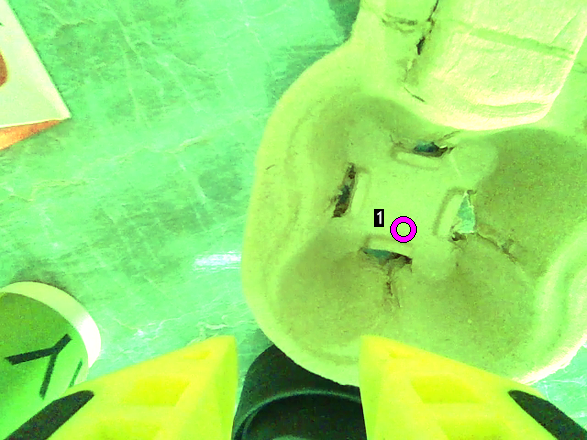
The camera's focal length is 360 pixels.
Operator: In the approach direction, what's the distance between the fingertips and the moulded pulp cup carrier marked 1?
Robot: About 5.7 cm.
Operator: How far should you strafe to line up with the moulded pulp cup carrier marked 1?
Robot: 4.2 cm right.
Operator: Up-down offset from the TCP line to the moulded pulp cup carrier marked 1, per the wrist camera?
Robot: 0.6 cm up.
